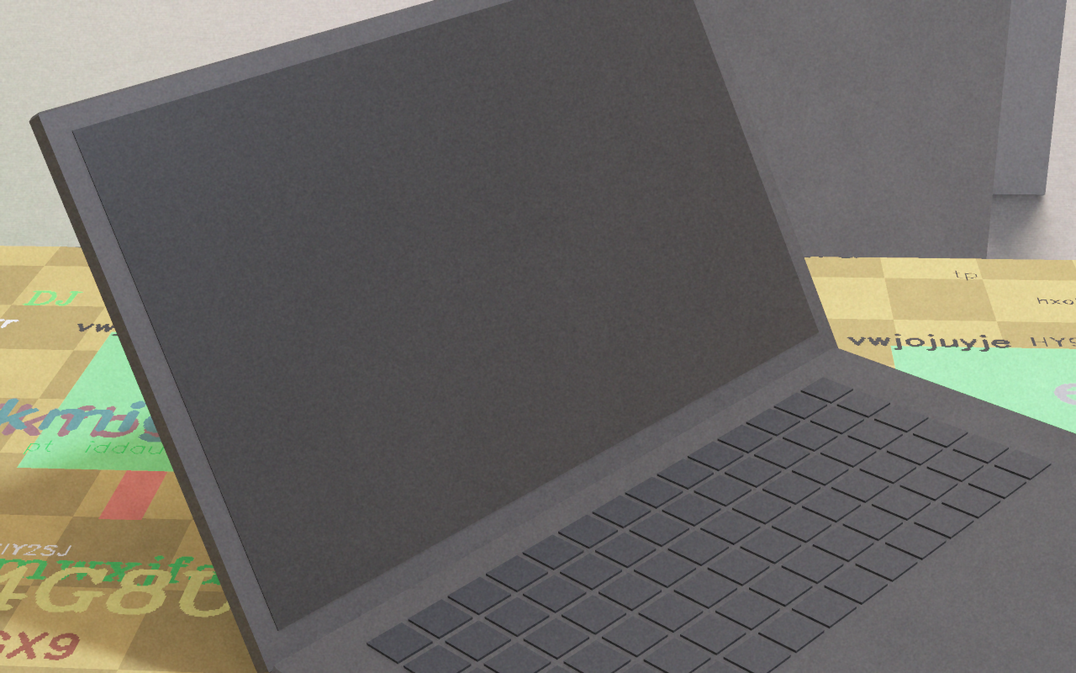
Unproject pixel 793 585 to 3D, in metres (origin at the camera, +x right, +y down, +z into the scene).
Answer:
(0.091, 0.089, 0.625)

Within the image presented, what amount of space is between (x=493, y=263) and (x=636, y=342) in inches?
3.02

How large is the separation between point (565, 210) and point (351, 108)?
10.4 centimetres

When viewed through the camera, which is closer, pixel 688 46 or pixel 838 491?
pixel 838 491

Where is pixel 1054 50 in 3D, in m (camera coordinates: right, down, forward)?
(0.934, -0.517, 3.163)

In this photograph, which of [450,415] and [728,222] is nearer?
[450,415]

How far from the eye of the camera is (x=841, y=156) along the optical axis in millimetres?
2079

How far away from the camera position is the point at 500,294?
2.229 feet

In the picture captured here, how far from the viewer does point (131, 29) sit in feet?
14.612

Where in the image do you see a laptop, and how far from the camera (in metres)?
[540, 367], 0.685 metres

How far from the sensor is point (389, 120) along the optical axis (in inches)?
26.02

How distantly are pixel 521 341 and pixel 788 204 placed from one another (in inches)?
57.94

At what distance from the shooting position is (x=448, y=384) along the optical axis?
65.6 cm

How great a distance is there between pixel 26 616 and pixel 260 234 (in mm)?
167

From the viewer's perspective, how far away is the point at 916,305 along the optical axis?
0.860 m

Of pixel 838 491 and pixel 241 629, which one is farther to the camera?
pixel 838 491

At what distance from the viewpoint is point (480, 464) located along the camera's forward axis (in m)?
0.659

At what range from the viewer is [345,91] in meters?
0.650
